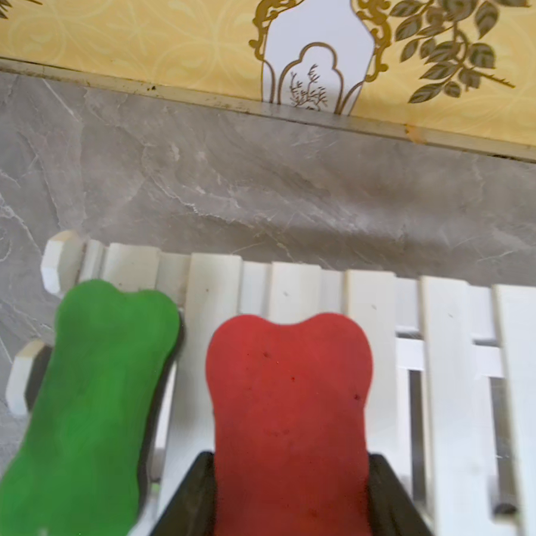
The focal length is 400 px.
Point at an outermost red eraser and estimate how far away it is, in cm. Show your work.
Location: (290, 375)
Edges: (215, 467), (368, 465)
Size in the image = √((368 - 215)² + (467 - 465)²) = 153 px
Physical size ≈ 3.2 cm
Depth = focal length · physical size / size in the image = 400 · 3.2 / 153 = 8.4 cm
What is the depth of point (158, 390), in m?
0.13
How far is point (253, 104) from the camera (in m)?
0.54
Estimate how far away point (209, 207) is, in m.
0.47
